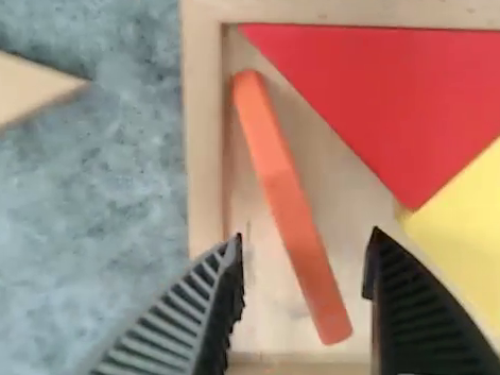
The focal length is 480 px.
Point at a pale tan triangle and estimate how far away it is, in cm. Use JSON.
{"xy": [3, 95], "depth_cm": 12.7}
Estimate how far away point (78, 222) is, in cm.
14.4
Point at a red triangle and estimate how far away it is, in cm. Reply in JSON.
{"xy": [423, 95], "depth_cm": 13.0}
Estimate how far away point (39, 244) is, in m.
0.144
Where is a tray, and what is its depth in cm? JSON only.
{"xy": [202, 148], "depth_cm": 13.1}
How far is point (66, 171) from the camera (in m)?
0.140
